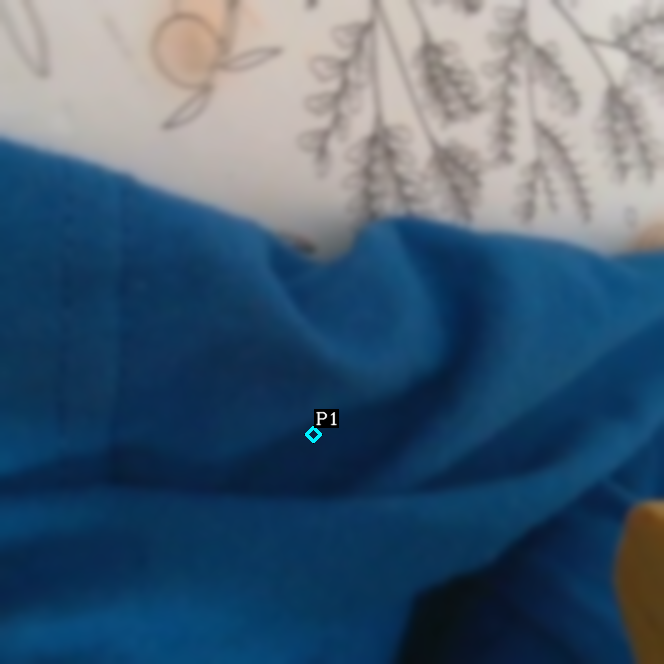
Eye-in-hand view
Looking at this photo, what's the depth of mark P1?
Roughly 102 millimetres from the viewpoint.
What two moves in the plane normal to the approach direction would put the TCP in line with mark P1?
Shift it 7 millimetres right and 7 millimetres up.
